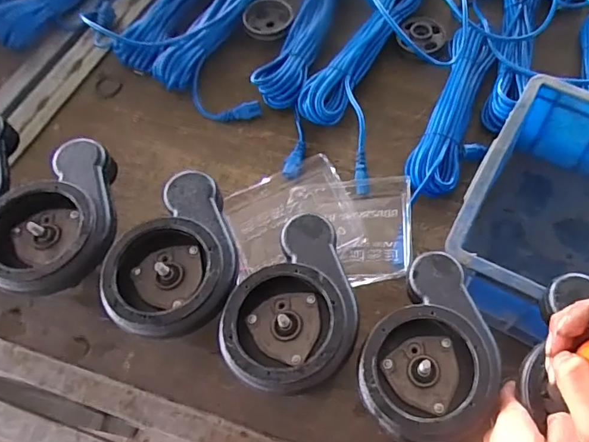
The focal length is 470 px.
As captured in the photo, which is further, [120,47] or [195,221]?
[120,47]

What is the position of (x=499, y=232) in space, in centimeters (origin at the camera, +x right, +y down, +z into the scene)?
(30.3, 1.6, 65.4)

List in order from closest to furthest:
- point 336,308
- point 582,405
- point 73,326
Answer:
point 582,405
point 336,308
point 73,326

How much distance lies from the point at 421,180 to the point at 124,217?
0.447 metres

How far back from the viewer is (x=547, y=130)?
624 millimetres

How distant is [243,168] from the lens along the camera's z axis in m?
0.768

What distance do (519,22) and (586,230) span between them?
39.9cm

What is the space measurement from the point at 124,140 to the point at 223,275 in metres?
0.429

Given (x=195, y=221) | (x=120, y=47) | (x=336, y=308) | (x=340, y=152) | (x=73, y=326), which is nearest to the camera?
(x=336, y=308)

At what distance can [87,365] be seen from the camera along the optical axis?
64.2 cm

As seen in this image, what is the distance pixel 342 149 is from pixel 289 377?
42.8 centimetres

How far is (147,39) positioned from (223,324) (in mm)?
613

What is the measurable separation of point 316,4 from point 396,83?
21.3 cm

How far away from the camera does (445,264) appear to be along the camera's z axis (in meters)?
0.431

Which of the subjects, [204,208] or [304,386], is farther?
[204,208]

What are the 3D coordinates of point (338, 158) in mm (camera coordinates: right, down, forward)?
(71, -98, 733)

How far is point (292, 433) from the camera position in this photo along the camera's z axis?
0.555 metres

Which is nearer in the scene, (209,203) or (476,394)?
(476,394)

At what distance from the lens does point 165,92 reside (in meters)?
0.867

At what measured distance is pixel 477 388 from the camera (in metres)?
0.373

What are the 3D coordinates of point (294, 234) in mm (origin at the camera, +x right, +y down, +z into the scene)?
(2, 14, 472)

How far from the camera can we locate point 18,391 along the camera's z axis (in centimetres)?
94.2

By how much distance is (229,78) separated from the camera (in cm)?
85.1
